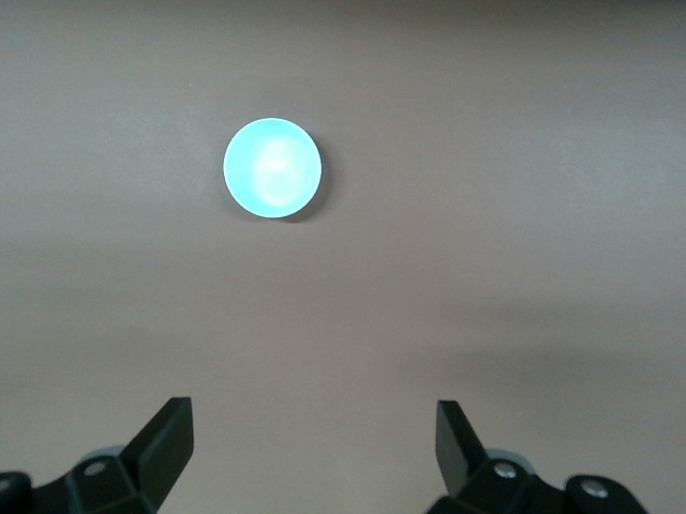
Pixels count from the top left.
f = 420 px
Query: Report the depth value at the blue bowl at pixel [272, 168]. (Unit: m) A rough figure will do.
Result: ~0.55 meters
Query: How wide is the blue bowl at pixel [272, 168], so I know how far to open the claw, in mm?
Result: ~123 millimeters
